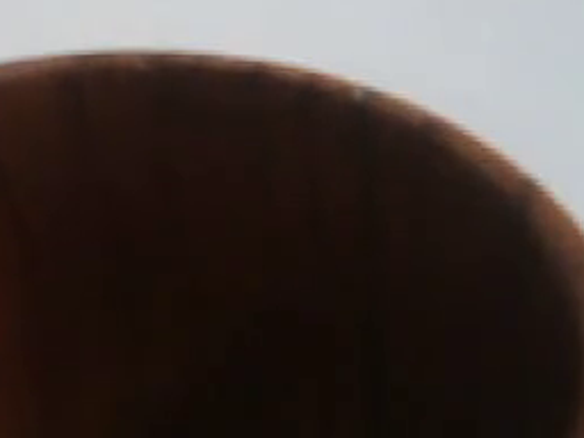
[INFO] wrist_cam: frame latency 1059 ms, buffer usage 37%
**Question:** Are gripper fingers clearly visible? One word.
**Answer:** No

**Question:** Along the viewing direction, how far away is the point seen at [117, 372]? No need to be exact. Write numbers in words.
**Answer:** one hundred twenty-three millimetres

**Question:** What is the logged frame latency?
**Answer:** 1059 ms

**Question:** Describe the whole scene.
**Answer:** A very dark brown, rounded shape fills most of the view, with a lighter brown curved edge along its top and right. Behind it is a plain pale grey background. The image is blurry, so it isn't clear what the object is.

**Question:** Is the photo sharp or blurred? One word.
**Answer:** Blurred

